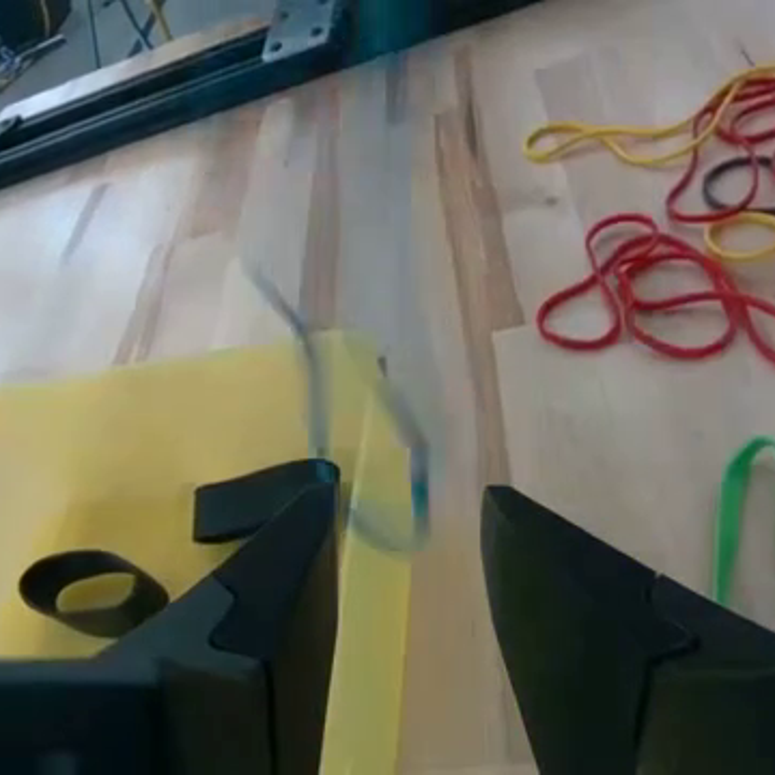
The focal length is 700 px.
### The yellow bin at <52, 466>, relative to the gripper: left side or right side?
The yellow bin at <52, 466>? left.

### How far should the end effector advance along its axis to be level with the yellow bin at <52, 466>? I need it in m.
About 0.157m along the axis.

